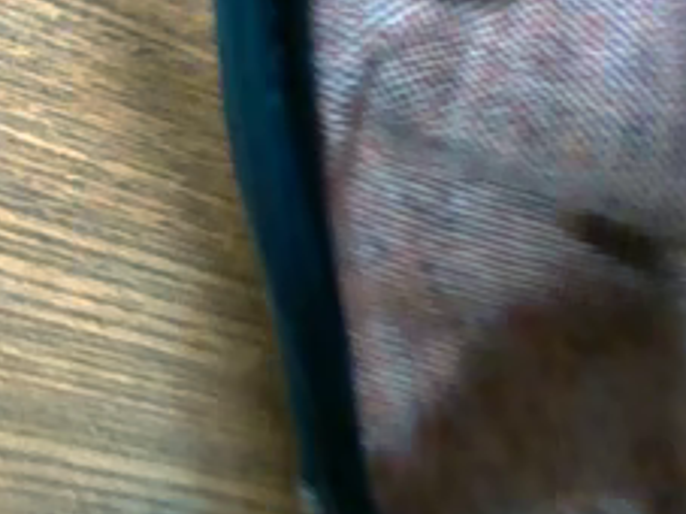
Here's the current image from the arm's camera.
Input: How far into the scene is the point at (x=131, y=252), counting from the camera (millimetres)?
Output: 112 millimetres.
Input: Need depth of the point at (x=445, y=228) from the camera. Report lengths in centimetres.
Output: 11.2 centimetres.
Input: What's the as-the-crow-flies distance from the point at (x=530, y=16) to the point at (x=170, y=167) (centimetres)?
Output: 4.2 centimetres.
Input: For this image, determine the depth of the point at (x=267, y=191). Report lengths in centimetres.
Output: 10.1 centimetres.
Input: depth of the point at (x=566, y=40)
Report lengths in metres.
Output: 0.103 metres.
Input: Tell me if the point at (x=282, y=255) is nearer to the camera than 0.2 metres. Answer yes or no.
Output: Yes.
